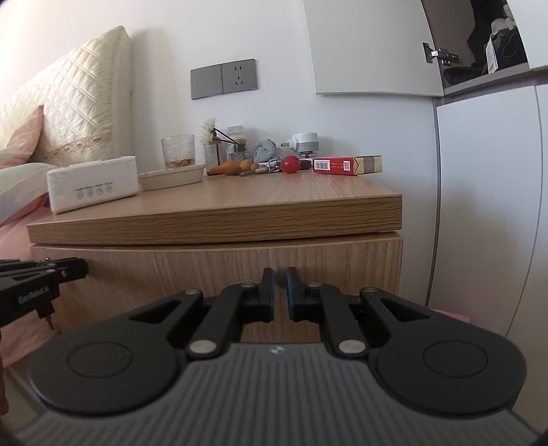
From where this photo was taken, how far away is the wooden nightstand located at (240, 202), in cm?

17.6 centimeters

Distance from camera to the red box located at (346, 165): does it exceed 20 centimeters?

Yep

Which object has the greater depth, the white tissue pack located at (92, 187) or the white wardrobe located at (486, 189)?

The white wardrobe

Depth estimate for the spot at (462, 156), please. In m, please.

0.467 meters

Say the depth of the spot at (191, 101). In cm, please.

59.0 centimeters

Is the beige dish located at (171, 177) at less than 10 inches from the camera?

Nope

